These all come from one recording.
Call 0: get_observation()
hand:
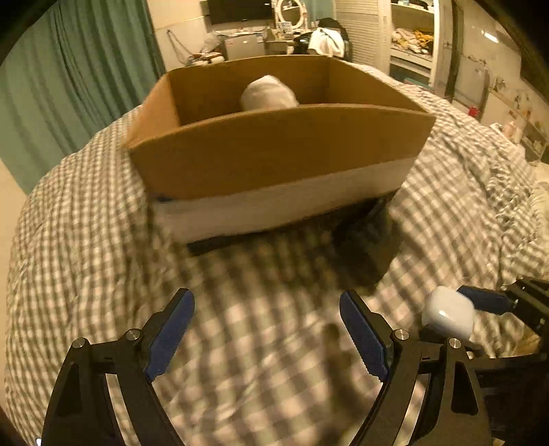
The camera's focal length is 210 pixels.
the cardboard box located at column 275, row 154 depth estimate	10.3 centimetres
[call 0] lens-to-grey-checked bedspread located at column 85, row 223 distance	22.6 centimetres
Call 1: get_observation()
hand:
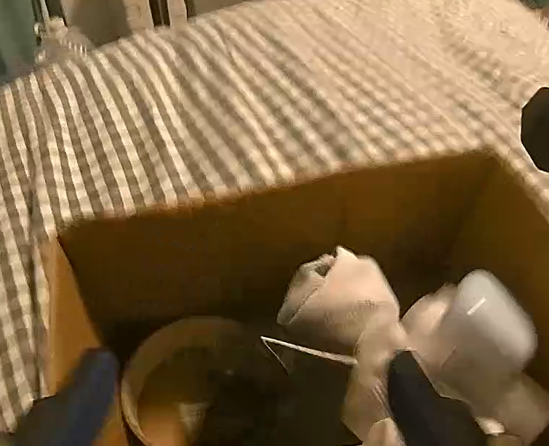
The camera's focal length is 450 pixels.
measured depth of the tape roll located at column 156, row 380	22.5 centimetres
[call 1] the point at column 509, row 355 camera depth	17.6 centimetres
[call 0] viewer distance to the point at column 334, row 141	10.6 centimetres
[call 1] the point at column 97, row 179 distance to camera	36.0 centimetres
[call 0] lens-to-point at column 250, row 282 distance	13.8 centimetres
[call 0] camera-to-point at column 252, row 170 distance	10.7 centimetres
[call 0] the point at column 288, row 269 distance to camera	16.0 centimetres
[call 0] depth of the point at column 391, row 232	15.6 centimetres
